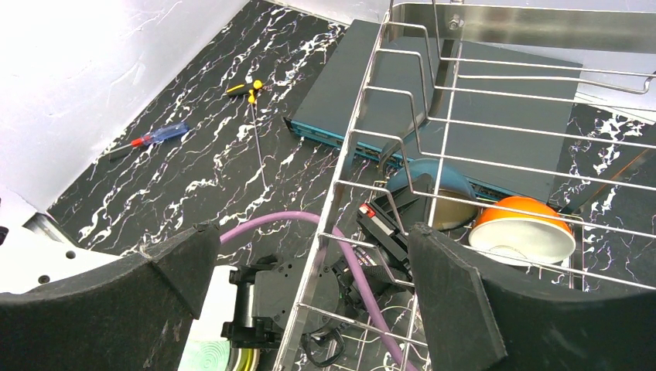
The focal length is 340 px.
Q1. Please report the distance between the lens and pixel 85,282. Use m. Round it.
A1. 0.08m

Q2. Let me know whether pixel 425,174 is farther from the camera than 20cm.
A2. yes

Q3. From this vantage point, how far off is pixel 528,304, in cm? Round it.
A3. 6cm

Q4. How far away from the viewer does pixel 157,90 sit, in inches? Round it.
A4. 30in

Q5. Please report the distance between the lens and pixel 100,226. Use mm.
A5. 640mm

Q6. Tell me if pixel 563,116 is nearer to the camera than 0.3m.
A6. no

